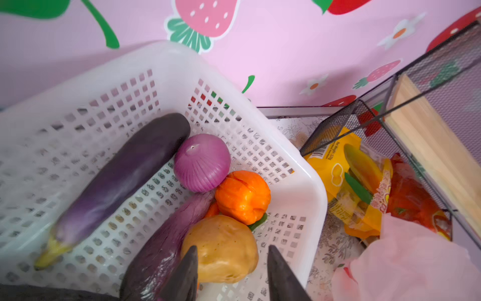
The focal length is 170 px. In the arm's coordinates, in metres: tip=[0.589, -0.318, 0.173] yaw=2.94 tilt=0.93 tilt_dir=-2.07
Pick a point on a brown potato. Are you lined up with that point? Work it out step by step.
Brown potato: at (223, 234)
Going straight down, the gripper lands at: (204, 247)
Offset right in the image ≈ 0.018 m
Offset up in the image ≈ 0.010 m
Image right, in the arm's axes = (cos(yaw), sin(yaw)) = (cos(2.94), sin(2.94)) = (-0.980, 0.200)
Image up, in the arm's axes = (-sin(yaw), cos(yaw)) = (-0.200, -0.980)
Move = offset right * image right + offset up * image up = 0.018 * (-0.980, 0.200) + 0.010 * (-0.200, -0.980) = (-0.020, -0.006) m
Target = tip + move = (0.589, -0.318) + (-0.020, -0.006) = (0.569, -0.324) m
Length of the move = sqrt((-0.020)^2 + (-0.006)^2) = 0.021 m
Lined up (within 0.02 m)? 0.021 >= 0.02, so no
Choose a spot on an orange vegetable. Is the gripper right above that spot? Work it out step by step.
Orange vegetable: at (243, 196)
Going straight down, the gripper lands at: (204, 247)
Offset right in the image ≈ 0.044 m
Offset up in the image ≈ 0.047 m
Image right, in the arm's axes = (cos(yaw), sin(yaw)) = (cos(2.94), sin(2.94)) = (-0.980, 0.200)
Image up, in the arm's axes = (-sin(yaw), cos(yaw)) = (-0.200, -0.980)
Move = offset right * image right + offset up * image up = 0.044 * (-0.980, 0.200) + 0.047 * (-0.200, -0.980) = (-0.053, -0.037) m
Target = tip + move = (0.589, -0.318) + (-0.053, -0.037) = (0.536, -0.355) m
Length of the move = sqrt((-0.053)^2 + (-0.037)^2) = 0.065 m
Lined up (within 0.02 m)? 0.065 >= 0.02, so no
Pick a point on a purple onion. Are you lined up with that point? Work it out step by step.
Purple onion: at (202, 162)
Going straight down, the gripper lands at: (204, 247)
Offset right in the image ≈ -0.004 m
Offset up in the image ≈ 0.082 m
Image right, in the arm's axes = (cos(yaw), sin(yaw)) = (cos(2.94), sin(2.94)) = (-0.980, 0.200)
Image up, in the arm's axes = (-sin(yaw), cos(yaw)) = (-0.200, -0.980)
Move = offset right * image right + offset up * image up = -0.004 * (-0.980, 0.200) + 0.082 * (-0.200, -0.980) = (-0.012, -0.081) m
Target = tip + move = (0.589, -0.318) + (-0.012, -0.081) = (0.577, -0.399) m
Length of the move = sqrt((-0.012)^2 + (-0.081)^2) = 0.082 m
Lined up (within 0.02 m)? 0.082 >= 0.02, so no
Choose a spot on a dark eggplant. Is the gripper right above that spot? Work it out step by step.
Dark eggplant: at (124, 177)
Going straight down, the gripper lands at: (204, 247)
Offset right in the image ≈ -0.080 m
Offset up in the image ≈ 0.061 m
Image right, in the arm's axes = (cos(yaw), sin(yaw)) = (cos(2.94), sin(2.94)) = (-0.980, 0.200)
Image up, in the arm's axes = (-sin(yaw), cos(yaw)) = (-0.200, -0.980)
Move = offset right * image right + offset up * image up = -0.080 * (-0.980, 0.200) + 0.061 * (-0.200, -0.980) = (0.066, -0.076) m
Target = tip + move = (0.589, -0.318) + (0.066, -0.076) = (0.655, -0.394) m
Length of the move = sqrt(0.066^2 + (-0.076)^2) = 0.101 m
Lined up (within 0.02 m)? 0.101 >= 0.02, so no
